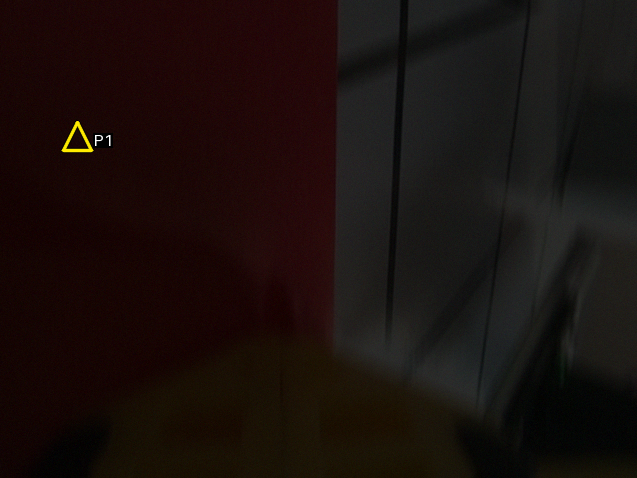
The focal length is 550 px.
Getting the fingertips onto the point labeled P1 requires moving 0.02 metres left, 0.05 metres up and 0.01 metres back.
